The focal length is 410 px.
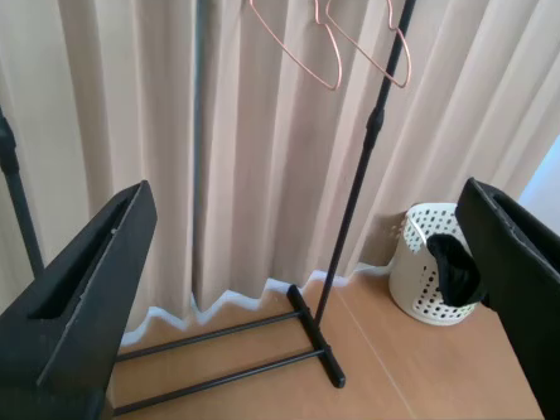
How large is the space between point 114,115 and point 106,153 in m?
0.093

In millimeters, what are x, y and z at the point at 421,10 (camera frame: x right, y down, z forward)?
(362, -511, 1054)

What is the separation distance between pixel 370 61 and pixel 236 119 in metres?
0.414

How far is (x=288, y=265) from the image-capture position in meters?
1.536

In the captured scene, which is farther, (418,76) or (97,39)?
(418,76)

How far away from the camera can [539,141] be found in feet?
5.195

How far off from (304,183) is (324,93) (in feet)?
0.976

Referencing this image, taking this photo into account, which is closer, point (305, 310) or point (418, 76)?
point (418, 76)

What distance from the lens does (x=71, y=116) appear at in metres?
0.914

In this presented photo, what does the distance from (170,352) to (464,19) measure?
4.331ft

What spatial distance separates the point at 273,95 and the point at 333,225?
64.5 cm

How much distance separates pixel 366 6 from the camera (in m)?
0.964

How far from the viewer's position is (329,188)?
4.306ft

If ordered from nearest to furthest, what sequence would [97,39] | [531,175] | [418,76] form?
[97,39] < [418,76] < [531,175]

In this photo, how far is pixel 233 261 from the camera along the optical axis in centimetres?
142.4

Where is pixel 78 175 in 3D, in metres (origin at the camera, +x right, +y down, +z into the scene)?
(-0.493, -0.084, 1.007)

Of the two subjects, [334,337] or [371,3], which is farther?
[334,337]

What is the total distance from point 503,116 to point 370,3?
740 millimetres

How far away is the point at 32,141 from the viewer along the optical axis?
0.899 meters

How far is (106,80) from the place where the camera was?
858 mm

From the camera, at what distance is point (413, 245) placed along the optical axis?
1436 mm

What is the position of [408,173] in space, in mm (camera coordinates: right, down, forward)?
(445, -128, 1443)

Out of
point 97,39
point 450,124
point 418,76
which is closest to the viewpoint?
point 97,39
